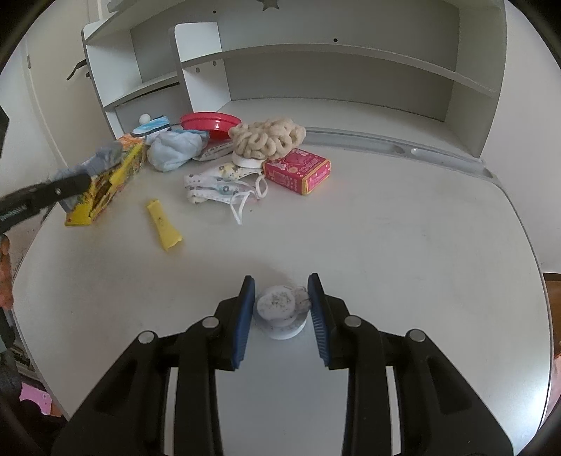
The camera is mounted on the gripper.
width of the small red box: 4.8 cm
the small red box range from camera: 18.5 cm
